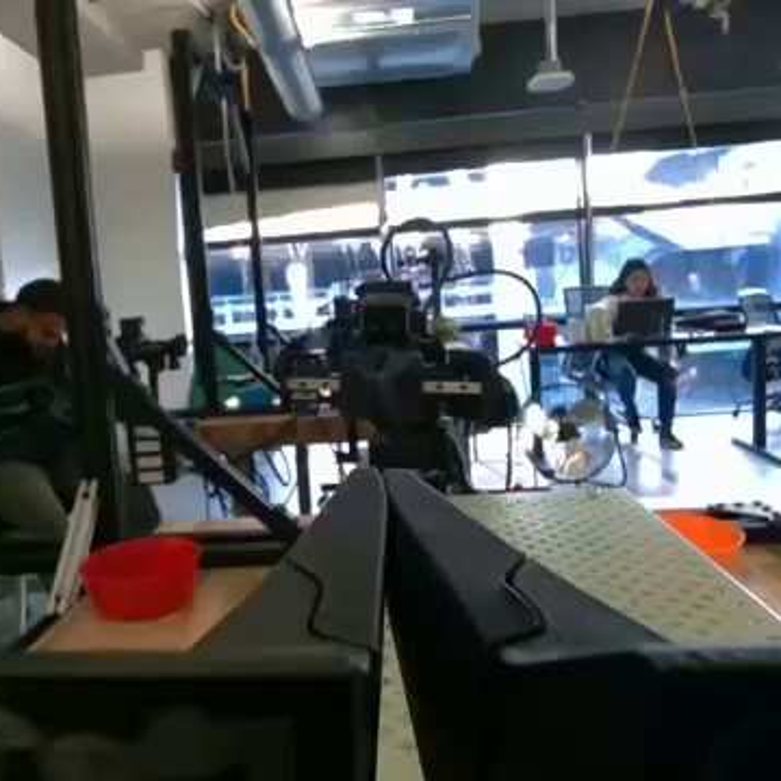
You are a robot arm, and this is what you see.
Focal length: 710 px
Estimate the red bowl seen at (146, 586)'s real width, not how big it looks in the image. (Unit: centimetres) 10.6 centimetres wide.
